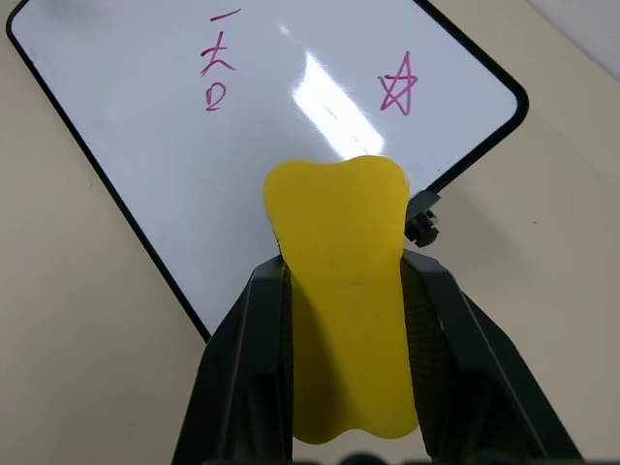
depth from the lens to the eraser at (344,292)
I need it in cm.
8.9 centimeters.
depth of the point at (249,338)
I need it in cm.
6.6 centimeters.
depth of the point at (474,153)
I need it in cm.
17.9 centimeters.
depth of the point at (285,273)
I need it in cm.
8.7 centimeters.
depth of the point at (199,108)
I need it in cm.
21.4 centimeters.
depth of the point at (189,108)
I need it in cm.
21.6 centimeters.
